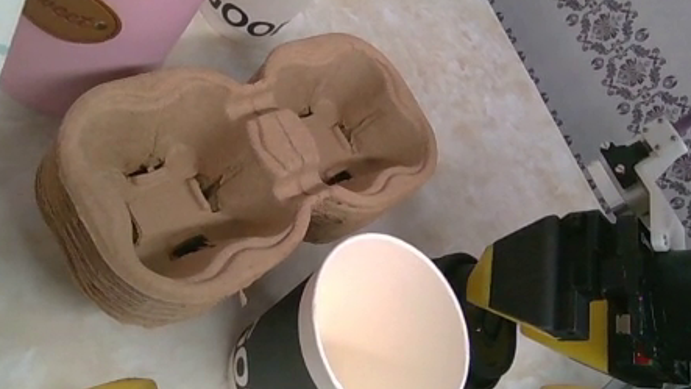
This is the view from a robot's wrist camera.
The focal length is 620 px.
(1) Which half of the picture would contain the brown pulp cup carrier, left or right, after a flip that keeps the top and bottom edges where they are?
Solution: Right
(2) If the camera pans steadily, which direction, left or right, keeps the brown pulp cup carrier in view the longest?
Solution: Left
